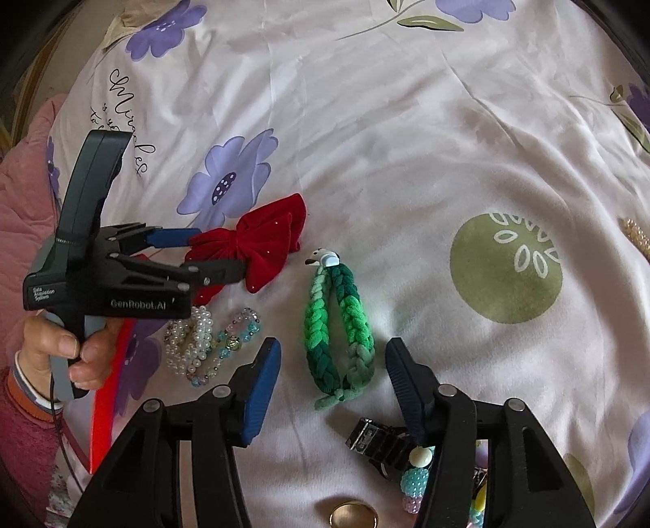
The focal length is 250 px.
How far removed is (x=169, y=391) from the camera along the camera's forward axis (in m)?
0.153

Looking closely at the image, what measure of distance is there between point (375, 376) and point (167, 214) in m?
0.338

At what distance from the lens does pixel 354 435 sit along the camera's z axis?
96mm

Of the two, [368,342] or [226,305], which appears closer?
[368,342]

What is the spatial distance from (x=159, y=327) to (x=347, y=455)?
0.211 meters

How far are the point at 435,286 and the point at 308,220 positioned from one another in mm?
105

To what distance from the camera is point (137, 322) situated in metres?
0.229

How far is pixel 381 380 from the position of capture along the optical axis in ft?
0.358

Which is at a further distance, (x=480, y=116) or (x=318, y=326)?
(x=480, y=116)

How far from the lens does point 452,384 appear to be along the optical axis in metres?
0.095

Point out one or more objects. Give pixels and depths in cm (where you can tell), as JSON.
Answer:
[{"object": "bow", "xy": [260, 248], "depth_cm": 17.7}, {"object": "red-rimmed box", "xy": [110, 390]}, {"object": "black clip", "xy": [378, 443], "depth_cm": 9.1}, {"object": "green braided band", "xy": [337, 325]}, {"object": "gold ring", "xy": [354, 516]}]

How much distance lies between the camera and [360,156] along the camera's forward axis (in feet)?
0.619

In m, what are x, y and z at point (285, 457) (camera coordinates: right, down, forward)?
(-0.024, 0.093, 0.103)

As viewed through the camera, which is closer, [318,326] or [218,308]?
[318,326]

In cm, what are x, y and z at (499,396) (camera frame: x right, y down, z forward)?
(7.6, 5.3, 8.3)

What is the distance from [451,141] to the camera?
0.162m

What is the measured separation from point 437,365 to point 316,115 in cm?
26.5

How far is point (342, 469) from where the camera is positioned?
9.3 centimetres
